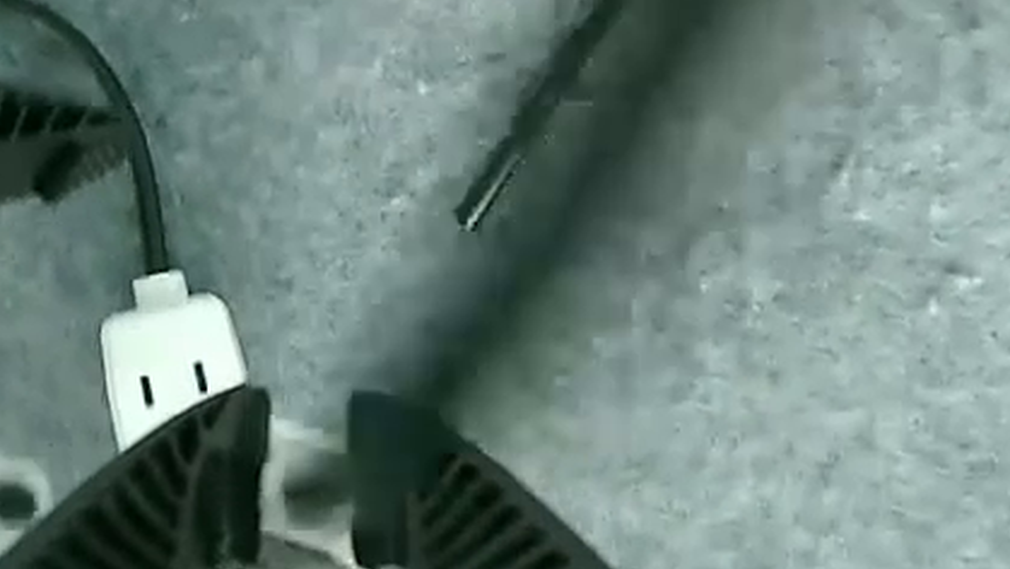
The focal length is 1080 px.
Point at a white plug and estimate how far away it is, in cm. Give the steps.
Position in the image: (172, 353)
Edge pixels: (107, 378), (226, 311)
Span in pixels = √((226 − 107)² + (378 − 311)²) = 137 px
Physical span ≈ 2.9 cm
Distance from the camera = focal length × physical span ÷ span in pixels = 1080 × 2.9 ÷ 137 = 22.9 cm
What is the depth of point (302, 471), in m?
0.135
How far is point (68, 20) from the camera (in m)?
0.265
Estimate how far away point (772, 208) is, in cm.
24.5
